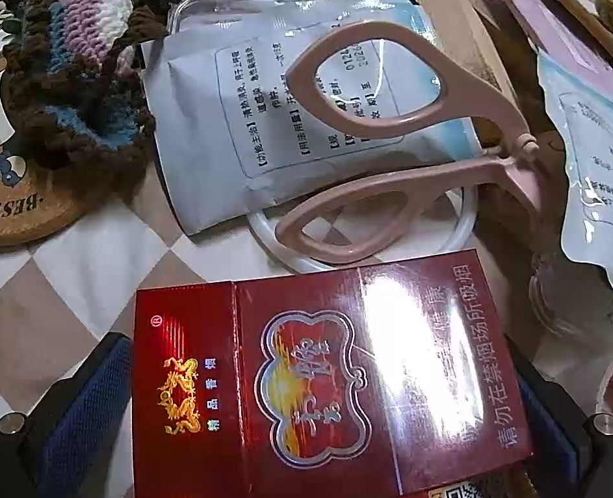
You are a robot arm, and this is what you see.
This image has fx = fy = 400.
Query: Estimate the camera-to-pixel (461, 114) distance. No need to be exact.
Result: 4 inches.
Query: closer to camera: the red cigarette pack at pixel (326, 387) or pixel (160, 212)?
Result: The red cigarette pack at pixel (326, 387) is closer to the camera.
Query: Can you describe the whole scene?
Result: A shiny dark red box with gold decoration and Chinese text is at the front, between the dark jaws of a gripper. Behind it are a pinkish-beige pair of scissor-like tongs with looped ends and pale packets, one of them printed with Chinese text. A fuzzy brown, blue, pink and white knitted item sits at the upper left, and the surface below has a beige and white checkered pattern.
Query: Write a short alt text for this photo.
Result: A gripper holds a shiny dark red box above a cluttered surface with a checkered covering.
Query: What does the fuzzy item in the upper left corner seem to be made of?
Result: It seems to be made of knitted or crocheted yarn.
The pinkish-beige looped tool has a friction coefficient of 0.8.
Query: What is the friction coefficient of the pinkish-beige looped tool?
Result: It is 0.8.
